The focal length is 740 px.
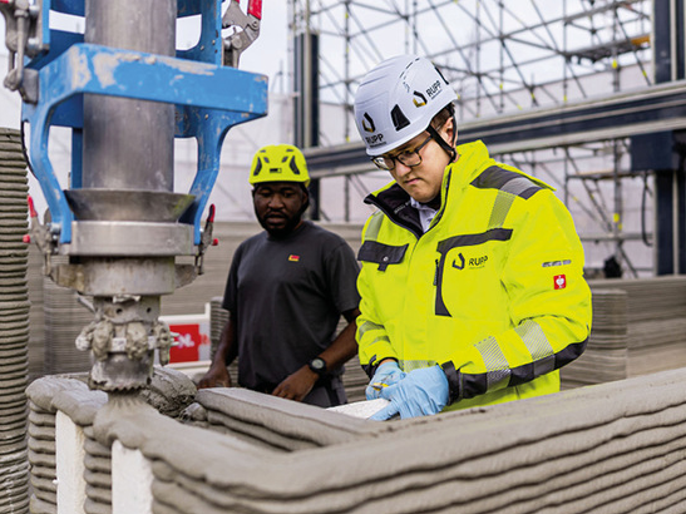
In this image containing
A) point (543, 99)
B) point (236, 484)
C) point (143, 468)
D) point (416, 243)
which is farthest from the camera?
point (543, 99)

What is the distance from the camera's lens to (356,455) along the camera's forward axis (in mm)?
912

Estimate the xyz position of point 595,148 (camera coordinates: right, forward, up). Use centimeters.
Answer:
(530, 1510, 229)

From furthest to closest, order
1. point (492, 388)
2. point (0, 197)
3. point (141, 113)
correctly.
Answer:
1. point (0, 197)
2. point (492, 388)
3. point (141, 113)

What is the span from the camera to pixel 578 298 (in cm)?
163

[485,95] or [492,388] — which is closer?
[492,388]

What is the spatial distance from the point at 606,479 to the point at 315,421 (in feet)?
1.61

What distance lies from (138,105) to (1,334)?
6.77 ft

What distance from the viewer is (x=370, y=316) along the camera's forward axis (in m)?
2.17

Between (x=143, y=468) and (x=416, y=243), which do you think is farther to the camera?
(x=416, y=243)

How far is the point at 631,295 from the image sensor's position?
7.52 m

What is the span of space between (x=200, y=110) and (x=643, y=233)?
10.8m

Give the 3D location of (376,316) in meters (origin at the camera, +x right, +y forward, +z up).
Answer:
(0.10, 2.17, -0.18)

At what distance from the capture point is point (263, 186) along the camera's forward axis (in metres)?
3.13

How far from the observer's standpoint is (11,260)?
3.05 m

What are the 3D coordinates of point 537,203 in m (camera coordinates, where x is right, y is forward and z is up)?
(0.45, 1.68, 0.12)

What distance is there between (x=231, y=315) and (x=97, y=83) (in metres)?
2.26

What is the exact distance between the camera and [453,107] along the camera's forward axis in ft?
6.64

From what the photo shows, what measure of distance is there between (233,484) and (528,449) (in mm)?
448

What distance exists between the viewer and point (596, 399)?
1216 mm

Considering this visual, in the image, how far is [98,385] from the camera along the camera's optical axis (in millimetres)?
1303

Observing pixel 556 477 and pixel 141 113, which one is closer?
pixel 556 477

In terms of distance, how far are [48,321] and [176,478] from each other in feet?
22.8
